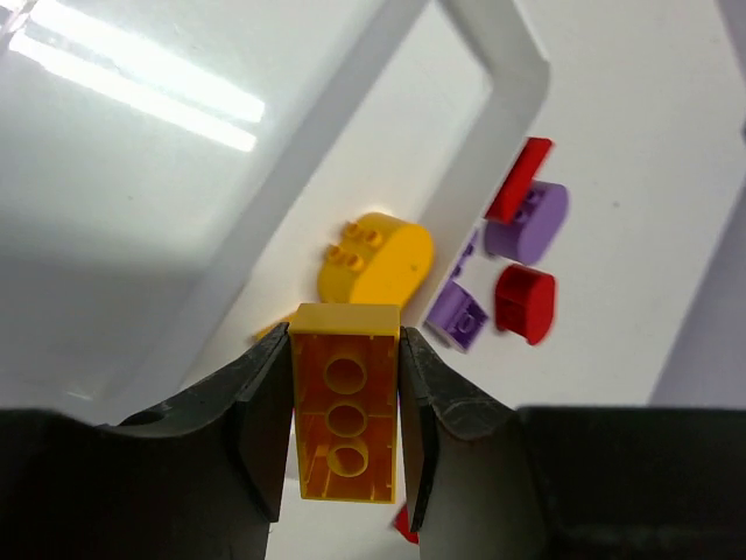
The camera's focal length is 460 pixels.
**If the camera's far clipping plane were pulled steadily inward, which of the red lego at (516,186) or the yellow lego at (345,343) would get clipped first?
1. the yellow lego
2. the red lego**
2

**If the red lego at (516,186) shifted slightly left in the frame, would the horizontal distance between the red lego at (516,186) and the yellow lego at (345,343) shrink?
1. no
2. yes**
2

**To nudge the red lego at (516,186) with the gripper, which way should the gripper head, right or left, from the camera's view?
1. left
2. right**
2

